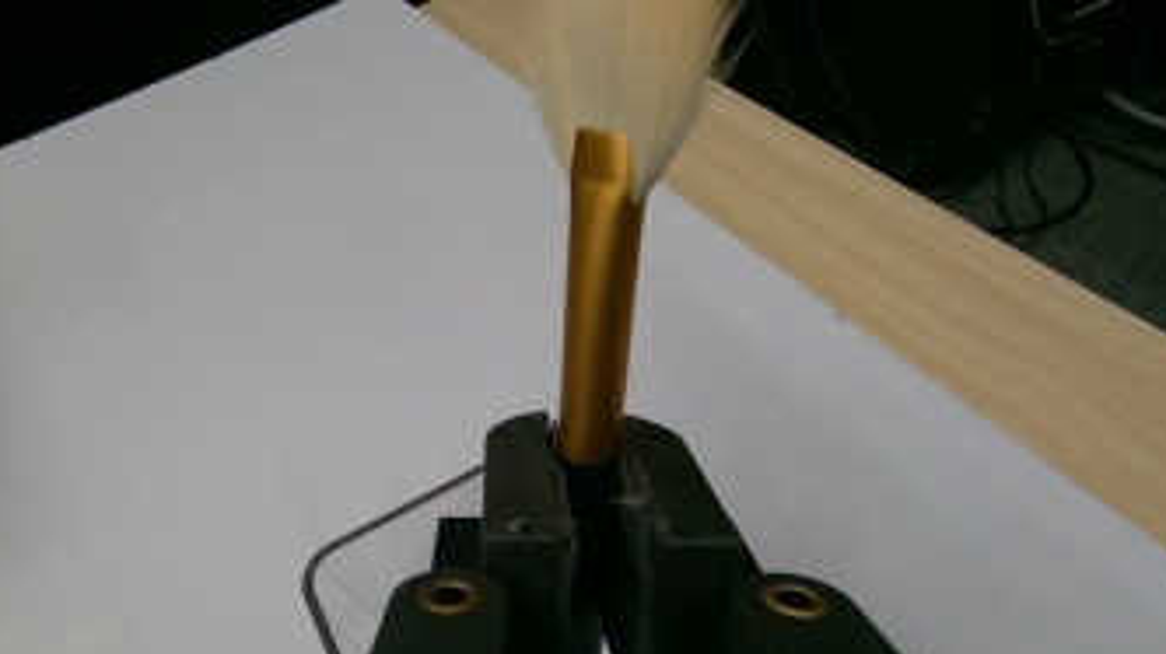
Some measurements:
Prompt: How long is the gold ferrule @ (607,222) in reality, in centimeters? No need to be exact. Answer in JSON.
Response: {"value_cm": 4}

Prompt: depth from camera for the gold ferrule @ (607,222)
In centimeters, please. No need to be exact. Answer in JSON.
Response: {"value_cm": 8}

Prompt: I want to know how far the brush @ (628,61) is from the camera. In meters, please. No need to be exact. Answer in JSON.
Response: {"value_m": 0.08}

